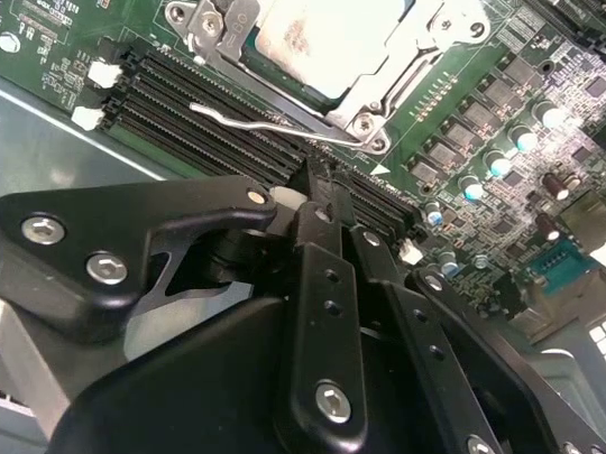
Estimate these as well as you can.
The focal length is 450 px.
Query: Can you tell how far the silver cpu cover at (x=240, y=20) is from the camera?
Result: 15.3cm
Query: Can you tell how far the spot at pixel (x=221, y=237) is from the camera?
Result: 10.4cm
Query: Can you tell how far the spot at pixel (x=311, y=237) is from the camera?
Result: 10.9cm
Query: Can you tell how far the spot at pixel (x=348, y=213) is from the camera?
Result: 13.5cm
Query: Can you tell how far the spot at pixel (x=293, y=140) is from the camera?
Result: 18.4cm
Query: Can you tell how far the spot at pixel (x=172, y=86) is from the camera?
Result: 17.4cm
